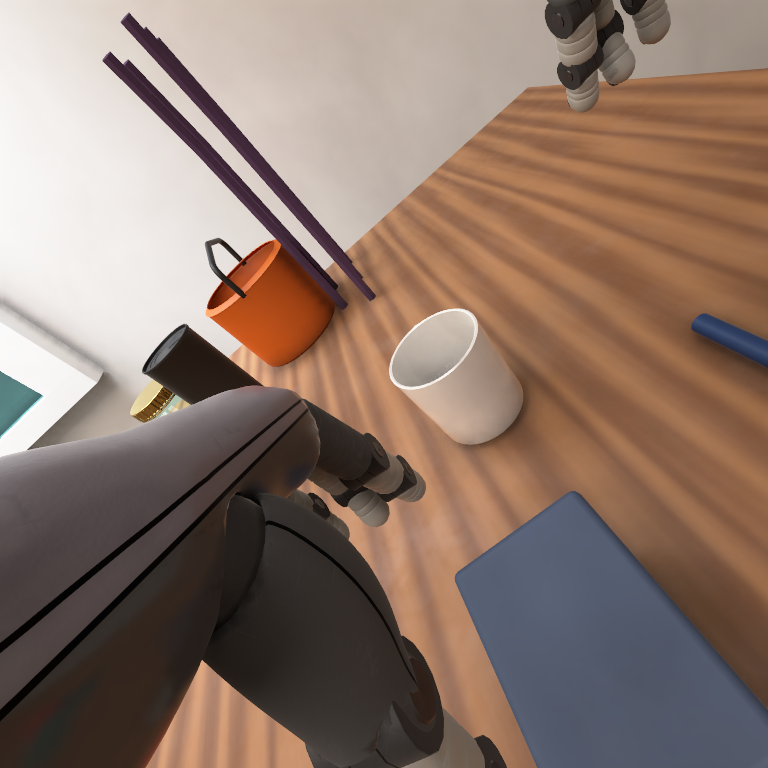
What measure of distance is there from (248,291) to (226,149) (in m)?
0.688

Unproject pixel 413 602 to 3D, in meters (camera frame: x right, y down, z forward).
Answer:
(0.024, 0.175, 0.357)

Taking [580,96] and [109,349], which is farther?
[109,349]

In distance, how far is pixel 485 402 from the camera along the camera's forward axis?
0.377 meters

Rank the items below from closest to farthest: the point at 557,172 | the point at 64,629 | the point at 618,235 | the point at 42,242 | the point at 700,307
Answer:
1. the point at 64,629
2. the point at 700,307
3. the point at 618,235
4. the point at 557,172
5. the point at 42,242

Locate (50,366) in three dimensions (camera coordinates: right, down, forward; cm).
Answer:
(-93.6, -4.9, 125.3)

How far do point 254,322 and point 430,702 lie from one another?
2.299ft

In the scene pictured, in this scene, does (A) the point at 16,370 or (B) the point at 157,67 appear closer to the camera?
(B) the point at 157,67

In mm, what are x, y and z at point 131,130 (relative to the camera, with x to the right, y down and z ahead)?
(-619, -622, 1095)

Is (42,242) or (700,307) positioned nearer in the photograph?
(700,307)

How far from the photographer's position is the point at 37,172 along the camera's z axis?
3.577 feet

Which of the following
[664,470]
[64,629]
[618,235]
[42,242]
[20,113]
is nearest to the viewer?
[64,629]

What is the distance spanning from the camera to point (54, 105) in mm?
1036

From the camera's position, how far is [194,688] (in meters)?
0.449

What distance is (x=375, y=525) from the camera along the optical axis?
0.652ft

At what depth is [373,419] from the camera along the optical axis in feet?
1.769

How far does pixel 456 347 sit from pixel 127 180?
1.125m

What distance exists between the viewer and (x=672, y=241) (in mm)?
420

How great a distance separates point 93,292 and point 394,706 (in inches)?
57.87

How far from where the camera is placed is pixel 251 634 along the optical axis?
0.223 ft

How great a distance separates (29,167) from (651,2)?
4.470 ft

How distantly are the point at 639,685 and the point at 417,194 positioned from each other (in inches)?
35.27

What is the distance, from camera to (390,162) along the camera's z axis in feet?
4.208
